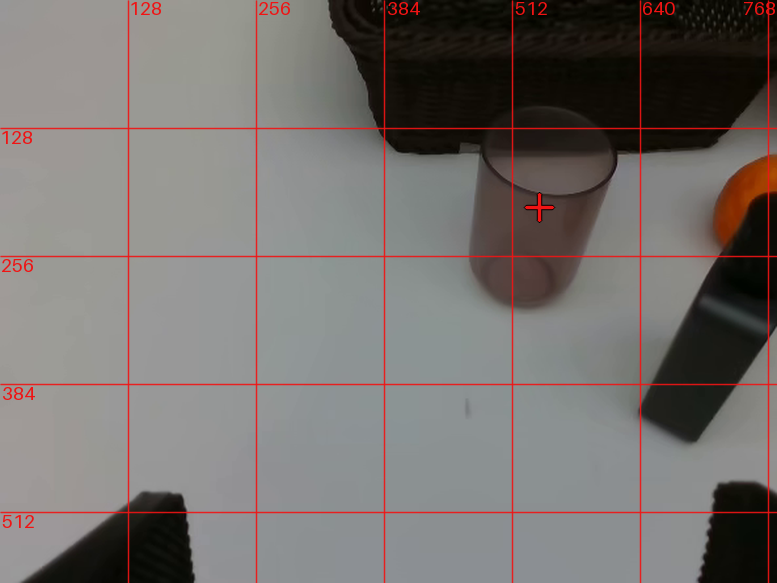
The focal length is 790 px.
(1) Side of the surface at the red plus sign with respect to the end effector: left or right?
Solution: right
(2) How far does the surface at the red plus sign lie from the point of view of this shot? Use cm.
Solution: 38.5
